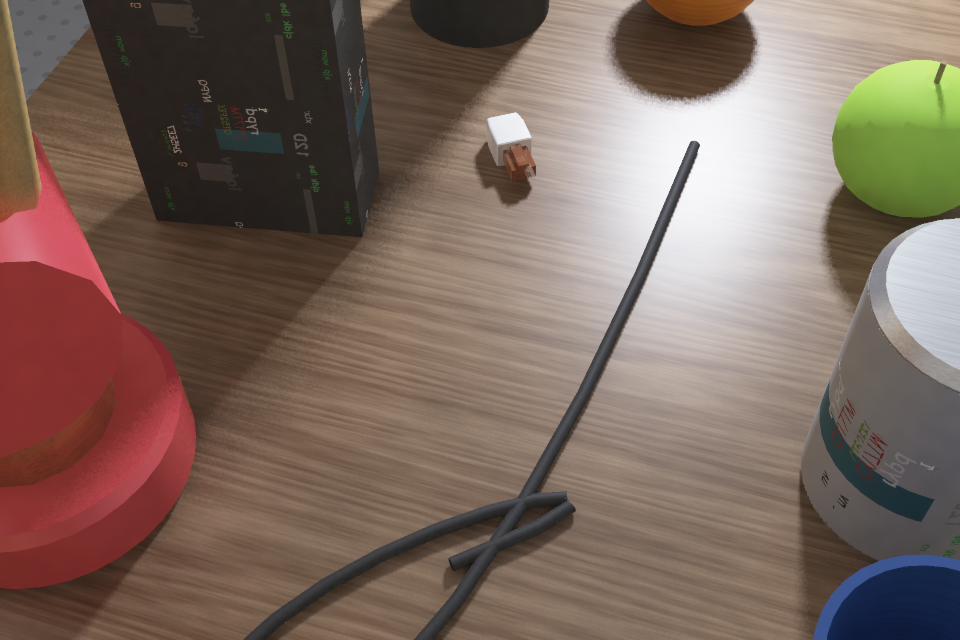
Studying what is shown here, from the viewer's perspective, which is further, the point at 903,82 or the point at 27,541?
the point at 903,82

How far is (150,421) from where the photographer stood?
0.41 meters

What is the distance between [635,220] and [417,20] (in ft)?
0.59

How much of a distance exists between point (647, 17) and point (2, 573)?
0.42 metres

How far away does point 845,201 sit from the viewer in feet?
1.71

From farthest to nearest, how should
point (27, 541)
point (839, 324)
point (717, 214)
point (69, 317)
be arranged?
point (717, 214) > point (839, 324) > point (27, 541) > point (69, 317)

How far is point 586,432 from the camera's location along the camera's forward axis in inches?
17.50

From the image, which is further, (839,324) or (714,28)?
(714,28)

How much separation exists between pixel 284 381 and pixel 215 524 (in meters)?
0.07

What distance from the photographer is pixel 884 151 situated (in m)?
0.48

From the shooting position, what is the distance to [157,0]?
42.2 cm

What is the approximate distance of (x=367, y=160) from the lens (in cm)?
50.7

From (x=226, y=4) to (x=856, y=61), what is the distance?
33.3 cm

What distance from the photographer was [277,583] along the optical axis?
0.41 metres

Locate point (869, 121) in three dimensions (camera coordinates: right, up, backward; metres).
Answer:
(0.165, 0.084, -0.479)

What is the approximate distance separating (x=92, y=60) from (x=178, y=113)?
0.16 m

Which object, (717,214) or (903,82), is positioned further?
(717,214)

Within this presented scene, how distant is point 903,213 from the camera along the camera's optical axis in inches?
19.47

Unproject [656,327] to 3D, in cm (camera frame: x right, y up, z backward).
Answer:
(7.4, -0.3, -47.7)

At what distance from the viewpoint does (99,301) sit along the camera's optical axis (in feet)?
1.08

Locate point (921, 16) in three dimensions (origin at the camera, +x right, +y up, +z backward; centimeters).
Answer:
(23.7, 16.3, -60.8)

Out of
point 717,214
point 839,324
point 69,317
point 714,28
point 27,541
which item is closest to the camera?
point 69,317

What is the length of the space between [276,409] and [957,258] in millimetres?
257
